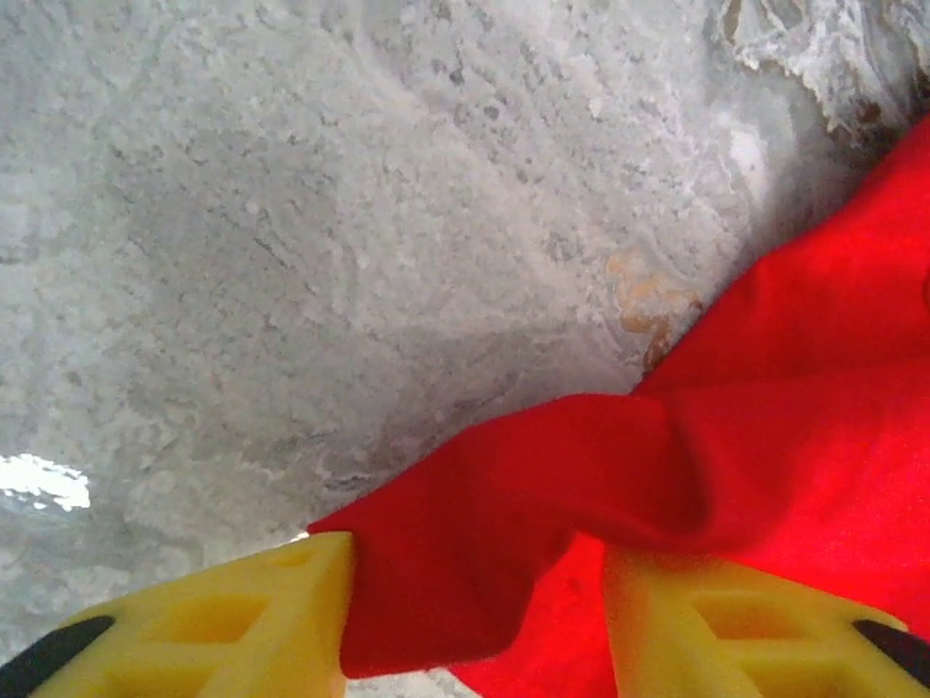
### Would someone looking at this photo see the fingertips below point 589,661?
no

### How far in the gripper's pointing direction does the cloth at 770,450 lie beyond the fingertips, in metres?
roughly 0.008m

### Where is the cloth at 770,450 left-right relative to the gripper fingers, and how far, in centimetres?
right by 4.7cm

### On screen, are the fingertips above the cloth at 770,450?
no

